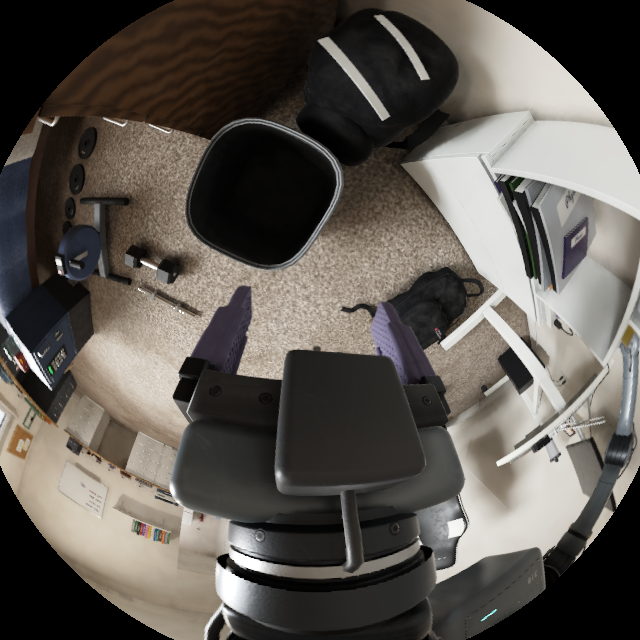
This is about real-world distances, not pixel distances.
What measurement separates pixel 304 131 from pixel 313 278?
0.54 m

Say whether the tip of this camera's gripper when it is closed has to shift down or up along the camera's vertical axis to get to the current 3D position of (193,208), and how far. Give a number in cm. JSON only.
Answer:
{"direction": "up", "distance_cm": 25.6}

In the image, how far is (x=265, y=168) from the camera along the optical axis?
56.1 cm

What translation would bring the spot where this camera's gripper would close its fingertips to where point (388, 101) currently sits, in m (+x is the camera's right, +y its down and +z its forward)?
(0.112, -0.336, 0.035)

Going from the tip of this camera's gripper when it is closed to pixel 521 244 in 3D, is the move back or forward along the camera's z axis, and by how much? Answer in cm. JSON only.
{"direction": "forward", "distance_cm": 11.6}

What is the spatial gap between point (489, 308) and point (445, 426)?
1424 millimetres

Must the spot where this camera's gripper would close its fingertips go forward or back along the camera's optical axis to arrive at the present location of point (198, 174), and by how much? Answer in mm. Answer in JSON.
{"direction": "forward", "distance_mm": 168}

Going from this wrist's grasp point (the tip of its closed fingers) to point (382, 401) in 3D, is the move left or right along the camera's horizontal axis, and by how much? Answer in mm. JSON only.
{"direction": "right", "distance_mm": 18}

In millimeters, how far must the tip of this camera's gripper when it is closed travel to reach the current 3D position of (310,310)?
754

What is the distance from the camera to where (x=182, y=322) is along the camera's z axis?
3.018 feet

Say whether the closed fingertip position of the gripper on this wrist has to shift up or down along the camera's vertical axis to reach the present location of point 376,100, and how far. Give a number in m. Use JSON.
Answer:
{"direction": "up", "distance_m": 0.321}

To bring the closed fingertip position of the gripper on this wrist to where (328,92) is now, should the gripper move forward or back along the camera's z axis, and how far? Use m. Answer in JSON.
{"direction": "forward", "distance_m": 0.066}

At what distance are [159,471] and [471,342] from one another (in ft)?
12.63

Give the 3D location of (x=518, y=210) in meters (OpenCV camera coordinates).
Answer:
(0.344, -0.190, 0.215)

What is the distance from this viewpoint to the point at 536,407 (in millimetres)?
741

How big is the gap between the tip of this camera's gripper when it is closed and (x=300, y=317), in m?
0.78

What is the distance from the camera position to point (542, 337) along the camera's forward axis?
89.7cm

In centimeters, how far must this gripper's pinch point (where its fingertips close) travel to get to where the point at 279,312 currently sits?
77.3

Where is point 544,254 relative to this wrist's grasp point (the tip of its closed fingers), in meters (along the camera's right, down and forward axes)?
(0.433, -0.117, 0.068)

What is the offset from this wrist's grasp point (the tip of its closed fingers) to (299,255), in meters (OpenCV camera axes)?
(-0.041, -0.134, 0.293)
